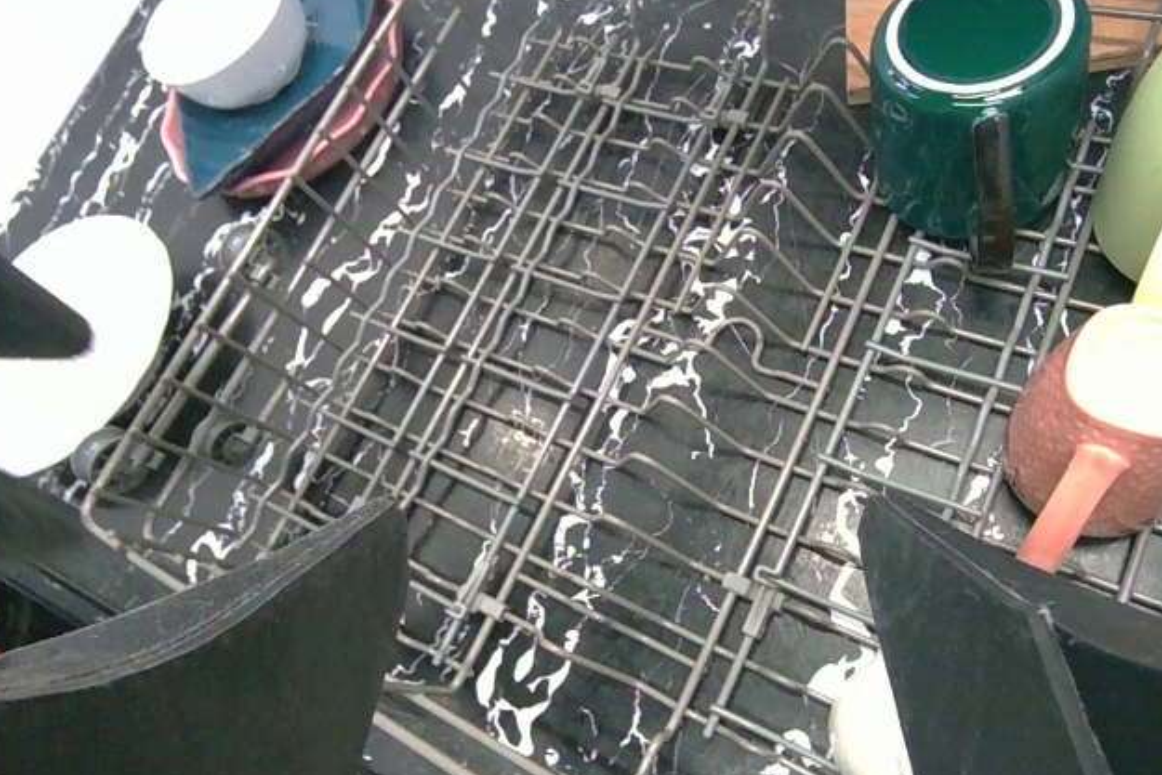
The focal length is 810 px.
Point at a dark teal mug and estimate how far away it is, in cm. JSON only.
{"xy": [982, 32], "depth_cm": 32.0}
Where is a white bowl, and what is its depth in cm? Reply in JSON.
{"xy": [225, 26], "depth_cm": 51.2}
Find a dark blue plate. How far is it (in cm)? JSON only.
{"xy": [225, 134], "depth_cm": 53.8}
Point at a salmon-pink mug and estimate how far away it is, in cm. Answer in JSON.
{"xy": [1118, 413], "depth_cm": 24.7}
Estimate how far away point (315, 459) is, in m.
0.45
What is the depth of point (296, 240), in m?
0.53
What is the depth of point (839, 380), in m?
0.38
